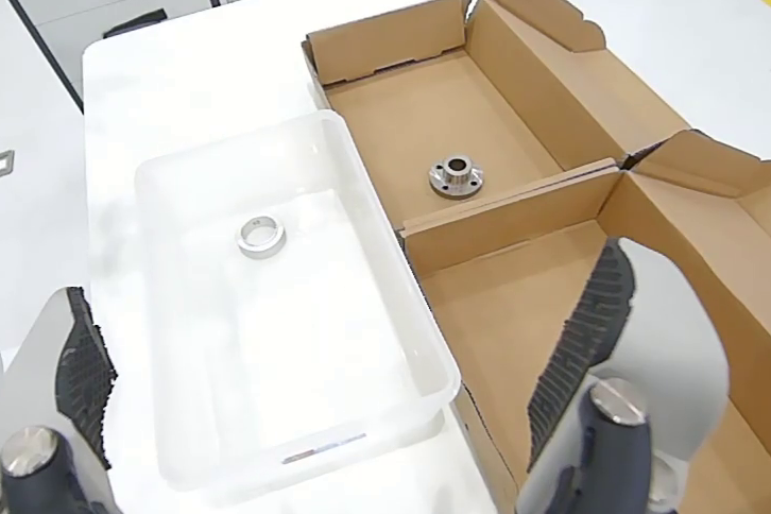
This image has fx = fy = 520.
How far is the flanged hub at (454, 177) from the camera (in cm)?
54.9
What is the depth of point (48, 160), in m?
1.554
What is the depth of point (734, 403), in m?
0.387
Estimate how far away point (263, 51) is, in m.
0.708
